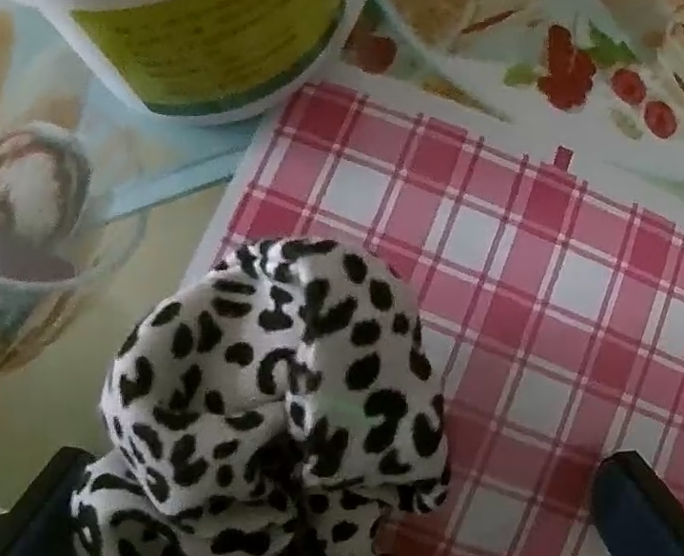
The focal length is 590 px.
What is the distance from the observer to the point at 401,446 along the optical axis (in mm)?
71

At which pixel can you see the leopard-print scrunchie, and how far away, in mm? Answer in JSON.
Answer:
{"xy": [271, 468], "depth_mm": 77}

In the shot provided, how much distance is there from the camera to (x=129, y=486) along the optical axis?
0.079m

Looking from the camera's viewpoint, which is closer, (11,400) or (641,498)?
(641,498)

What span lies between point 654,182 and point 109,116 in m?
0.125

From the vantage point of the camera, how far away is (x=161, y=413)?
0.074 meters

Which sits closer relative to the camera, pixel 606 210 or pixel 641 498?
pixel 641 498

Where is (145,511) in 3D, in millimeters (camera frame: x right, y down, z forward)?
(-29, 34, 77)

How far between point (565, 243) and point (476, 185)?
2.2 centimetres

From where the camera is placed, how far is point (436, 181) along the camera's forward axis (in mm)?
119

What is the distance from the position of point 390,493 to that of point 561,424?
4.7cm

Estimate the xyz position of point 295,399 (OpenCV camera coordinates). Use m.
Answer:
(-0.006, 0.015, 0.071)

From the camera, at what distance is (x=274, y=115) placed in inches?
4.84

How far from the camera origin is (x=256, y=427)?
2.92 inches

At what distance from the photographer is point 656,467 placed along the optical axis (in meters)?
0.106

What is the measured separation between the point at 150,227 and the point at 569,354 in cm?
9.0

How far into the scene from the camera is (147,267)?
11.7 centimetres
